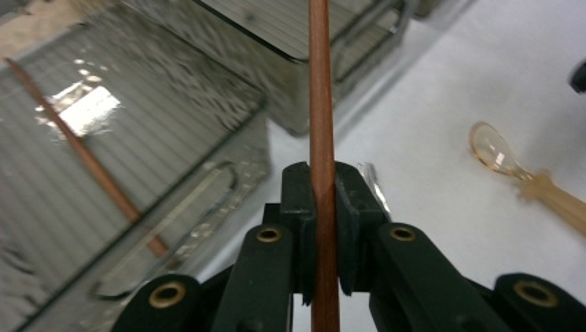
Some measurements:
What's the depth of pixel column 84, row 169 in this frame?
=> The camera is 21.6 centimetres from pixel column 84, row 169.
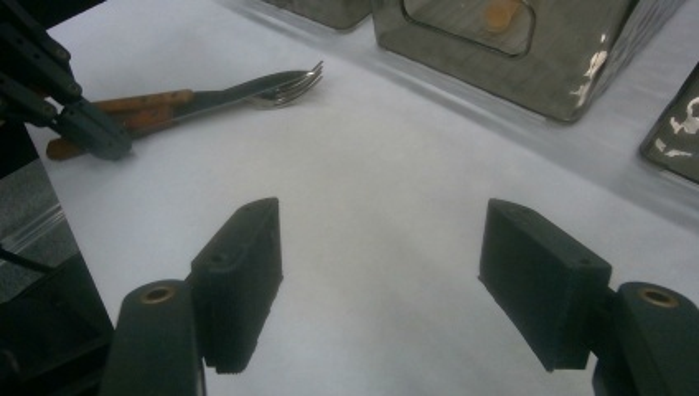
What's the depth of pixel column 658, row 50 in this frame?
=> The camera is 21.4 centimetres from pixel column 658, row 50.
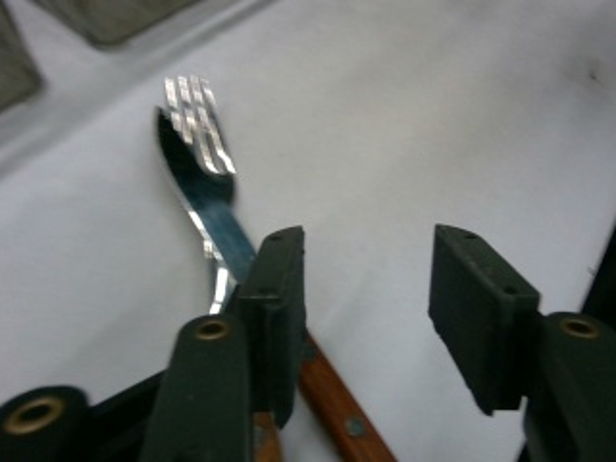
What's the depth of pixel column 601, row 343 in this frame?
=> The camera is 6.1 centimetres from pixel column 601, row 343.
